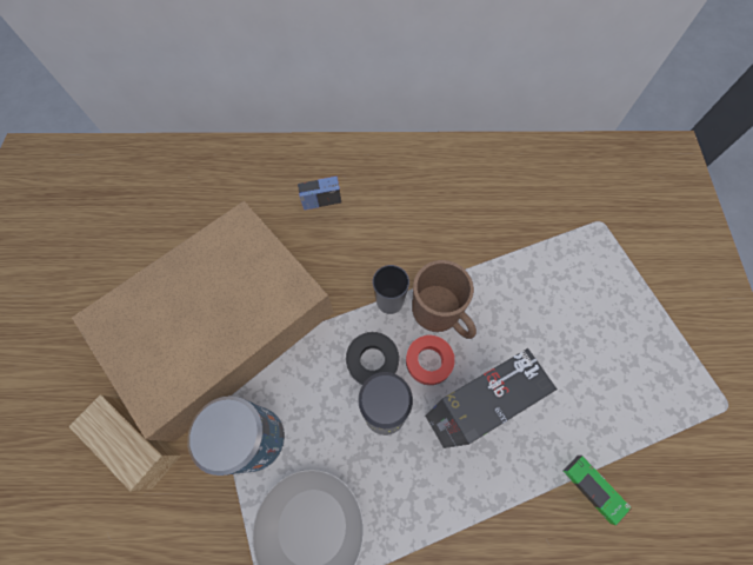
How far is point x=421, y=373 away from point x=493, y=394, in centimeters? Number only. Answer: 16.1
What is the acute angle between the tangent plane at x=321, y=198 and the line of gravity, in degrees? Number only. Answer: 1
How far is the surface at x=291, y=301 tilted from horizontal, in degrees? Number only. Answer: 0
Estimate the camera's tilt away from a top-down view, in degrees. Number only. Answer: 23
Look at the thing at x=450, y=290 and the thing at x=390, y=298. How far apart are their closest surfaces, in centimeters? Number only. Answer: 0.5
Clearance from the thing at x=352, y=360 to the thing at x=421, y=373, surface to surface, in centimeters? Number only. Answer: 0.9
